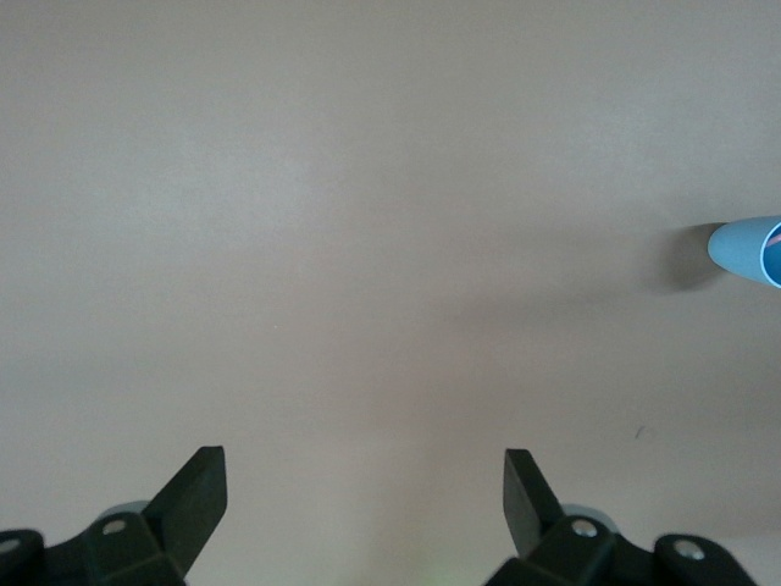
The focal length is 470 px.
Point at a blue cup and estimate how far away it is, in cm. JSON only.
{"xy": [745, 247], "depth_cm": 50.0}
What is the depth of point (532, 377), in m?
0.611
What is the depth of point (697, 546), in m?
0.097
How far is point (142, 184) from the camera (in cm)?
56.8
